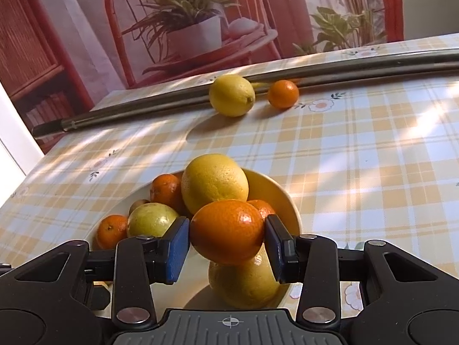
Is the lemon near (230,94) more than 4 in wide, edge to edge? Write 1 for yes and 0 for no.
0

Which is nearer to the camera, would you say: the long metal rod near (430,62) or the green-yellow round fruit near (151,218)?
the green-yellow round fruit

